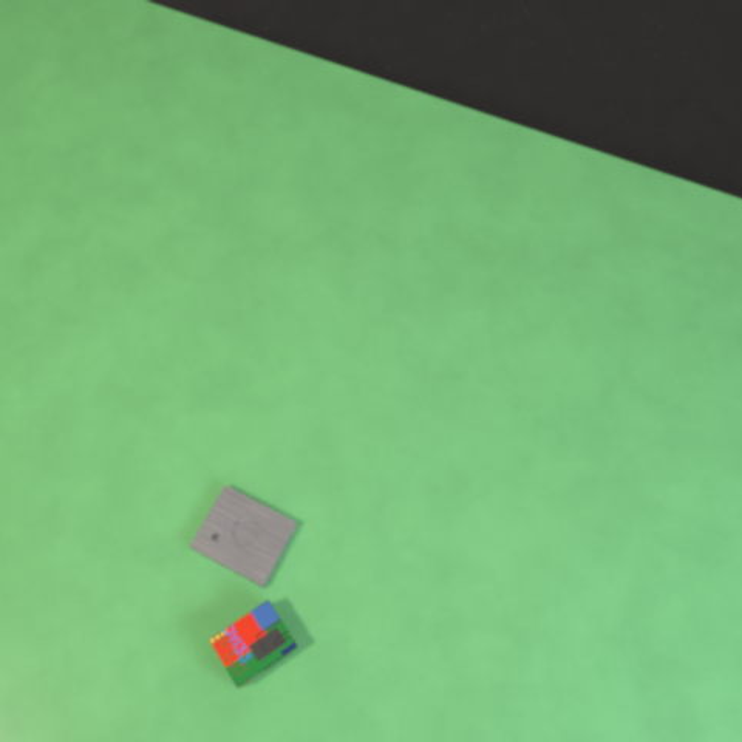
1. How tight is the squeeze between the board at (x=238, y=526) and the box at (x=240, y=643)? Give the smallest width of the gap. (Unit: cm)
1.6
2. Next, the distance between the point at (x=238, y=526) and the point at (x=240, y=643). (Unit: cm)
12.4
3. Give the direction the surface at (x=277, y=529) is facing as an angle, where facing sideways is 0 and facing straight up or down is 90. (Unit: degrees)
90
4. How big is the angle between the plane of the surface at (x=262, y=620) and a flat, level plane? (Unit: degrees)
0
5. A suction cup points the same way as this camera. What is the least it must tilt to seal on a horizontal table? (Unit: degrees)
23
